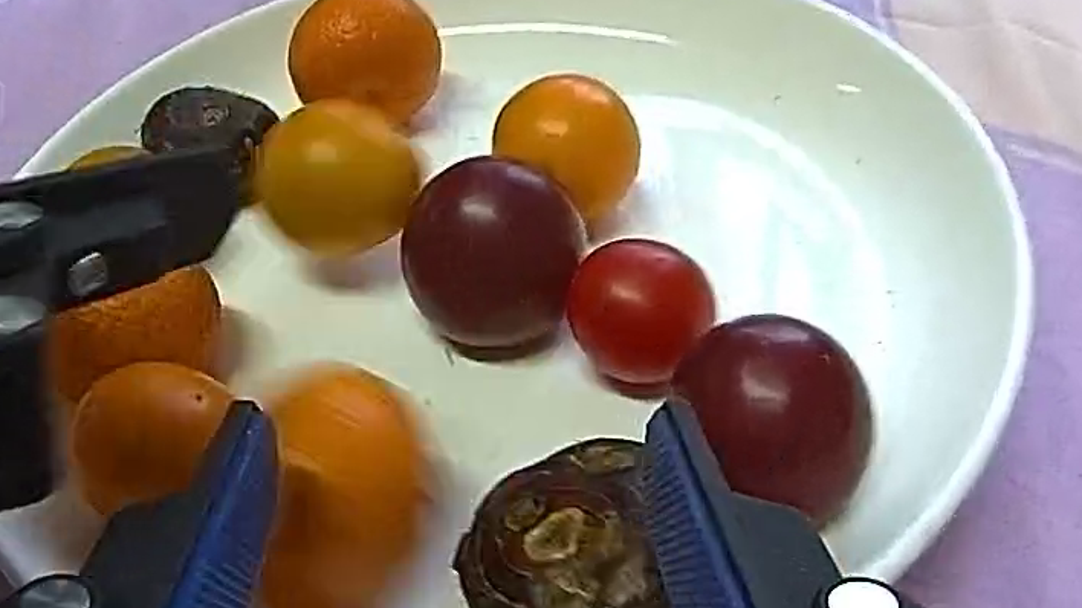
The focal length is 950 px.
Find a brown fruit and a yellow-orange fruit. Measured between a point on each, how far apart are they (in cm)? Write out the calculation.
Brown fruit: pixel (567, 576), depth ≈ 13.5 cm
Yellow-orange fruit: pixel (338, 174), depth ≈ 21.2 cm
Difference in the image plane ≈ 7.6 cm
Depth difference = 21.2 − 13.5 = 7.7 cm
Straight-line distance = √(difference in the image plane² + depth difference²) = √(7.6² + 7.7²) = 10.8 cm
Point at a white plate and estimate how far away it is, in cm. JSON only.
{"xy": [919, 126], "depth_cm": 22.0}
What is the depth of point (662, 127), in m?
0.26
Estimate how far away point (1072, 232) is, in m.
0.22
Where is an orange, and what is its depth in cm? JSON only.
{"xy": [346, 492], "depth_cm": 15.2}
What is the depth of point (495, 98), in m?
0.29
